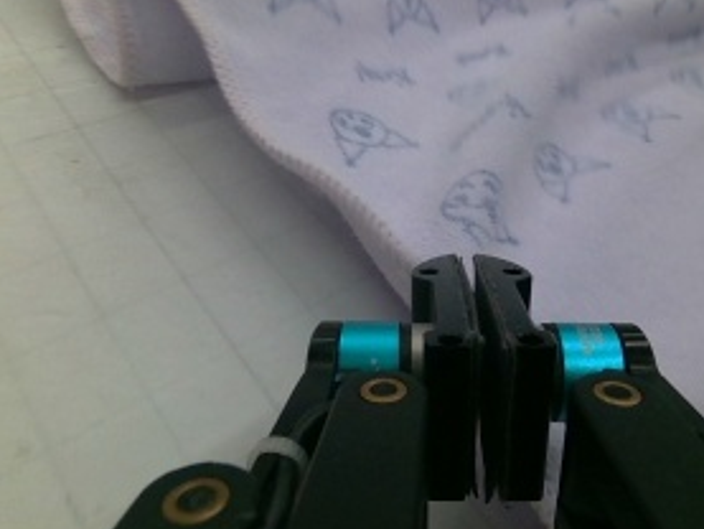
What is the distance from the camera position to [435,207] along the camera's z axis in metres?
0.15

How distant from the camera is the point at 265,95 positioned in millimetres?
170

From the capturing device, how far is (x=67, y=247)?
0.483ft

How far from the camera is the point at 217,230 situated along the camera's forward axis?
0.15 meters

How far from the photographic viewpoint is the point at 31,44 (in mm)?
206

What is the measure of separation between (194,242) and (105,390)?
0.04 m

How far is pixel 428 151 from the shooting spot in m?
0.17

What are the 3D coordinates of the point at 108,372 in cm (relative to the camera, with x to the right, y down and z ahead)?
(-5.2, 2.3, 12.5)

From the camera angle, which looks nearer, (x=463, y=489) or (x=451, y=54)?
(x=463, y=489)

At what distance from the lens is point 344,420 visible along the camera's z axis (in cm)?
6.4

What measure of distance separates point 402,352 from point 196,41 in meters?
0.15

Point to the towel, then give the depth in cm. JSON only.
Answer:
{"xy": [636, 136], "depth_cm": 19.1}

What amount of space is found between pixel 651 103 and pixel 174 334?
19.2cm

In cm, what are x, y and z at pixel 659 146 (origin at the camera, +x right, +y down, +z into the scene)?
(11.1, -4.3, 18.9)

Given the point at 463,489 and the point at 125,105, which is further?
the point at 125,105

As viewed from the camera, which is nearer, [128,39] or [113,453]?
[113,453]

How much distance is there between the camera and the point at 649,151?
18.6cm

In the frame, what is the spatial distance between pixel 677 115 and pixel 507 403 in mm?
182
